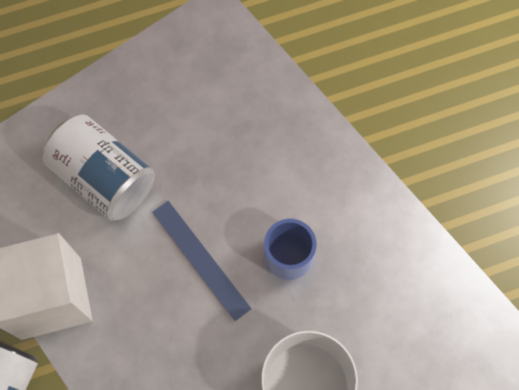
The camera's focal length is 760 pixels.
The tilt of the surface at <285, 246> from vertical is 90 deg.
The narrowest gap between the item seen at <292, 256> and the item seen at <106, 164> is 14.6cm.
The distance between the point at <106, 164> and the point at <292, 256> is 23.0cm.
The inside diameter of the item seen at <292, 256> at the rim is 4.8cm.
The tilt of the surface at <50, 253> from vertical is 90 deg.
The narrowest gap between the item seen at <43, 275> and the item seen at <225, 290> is 9.6cm.
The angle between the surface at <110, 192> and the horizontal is 29 deg.
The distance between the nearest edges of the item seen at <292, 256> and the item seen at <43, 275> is 20.1cm.
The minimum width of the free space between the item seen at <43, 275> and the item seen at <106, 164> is 5.0cm.
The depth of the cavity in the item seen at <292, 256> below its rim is 4.5cm.
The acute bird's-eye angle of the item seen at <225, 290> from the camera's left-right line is 52 deg.
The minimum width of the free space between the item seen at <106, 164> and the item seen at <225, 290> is 1.7cm.
